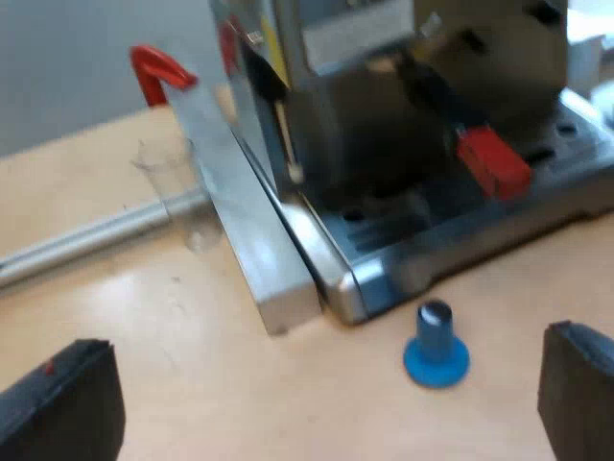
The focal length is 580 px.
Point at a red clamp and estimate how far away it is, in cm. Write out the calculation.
Pixel: (500, 170)
Edge pixels: (475, 178), (511, 147)
Span in the image = √((511 − 475)² + (178 − 147)²) = 48 px
Real span ≈ 2.6 cm
Distance = focal length × real span / span in the image = 580 × 2.6 / 48 = 31.4 cm
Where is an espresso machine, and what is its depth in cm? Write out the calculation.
Pixel: (416, 139)
Edge pixels: (254, 172), (566, 64)
Span in the image = √((566 − 254)² + (172 − 64)²) = 330 px
Real span ≈ 32.8 cm
Distance = focal length × real span / span in the image = 580 × 32.8 / 330 = 57.6 cm
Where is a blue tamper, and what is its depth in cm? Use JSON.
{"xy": [436, 357], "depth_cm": 43.4}
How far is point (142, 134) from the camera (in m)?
0.783
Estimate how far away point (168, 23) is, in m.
1.097
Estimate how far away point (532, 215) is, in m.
0.499
